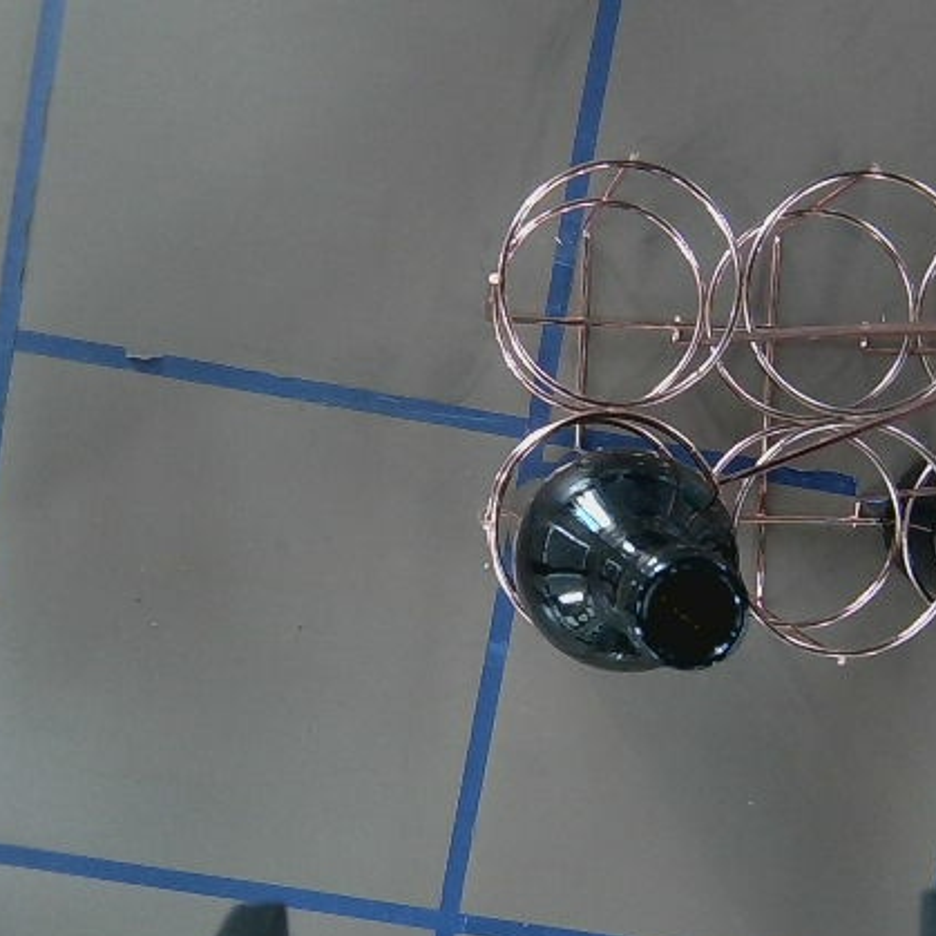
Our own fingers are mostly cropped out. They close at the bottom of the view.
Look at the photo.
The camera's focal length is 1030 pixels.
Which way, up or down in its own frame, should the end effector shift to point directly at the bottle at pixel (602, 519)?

up

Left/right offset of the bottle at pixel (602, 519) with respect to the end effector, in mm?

right: 12 millimeters

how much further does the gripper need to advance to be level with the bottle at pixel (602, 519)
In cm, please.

15.8 centimeters

